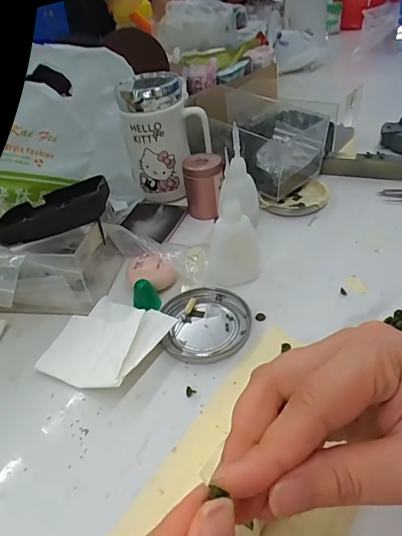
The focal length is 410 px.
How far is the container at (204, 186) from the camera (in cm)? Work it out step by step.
Endpoints: (201, 153), (204, 220)
True size ≈ 7.7 cm
Apparent size = sqrt((204 - 201)^2 + (220 - 153)^2) = 67 px
Depth = focal length * true size / apparent size = 410 * 7.7 / 67 = 47.1 cm
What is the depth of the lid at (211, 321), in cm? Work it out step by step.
Endpoints: (160, 311), (250, 311)
True size ≈ 7.6 cm
Apparent size = 250 - 160 = 90 px
Depth = focal length * true size / apparent size = 410 * 7.6 / 90 = 34.6 cm
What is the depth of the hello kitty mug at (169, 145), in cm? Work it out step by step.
Endpoints: (148, 72), (177, 200)
True size ≈ 16.0 cm
Apparent size = sqrt((177 - 148)^2 + (200 - 72)^2) = 131 px
Depth = focal length * true size / apparent size = 410 * 16.0 / 131 = 50.1 cm
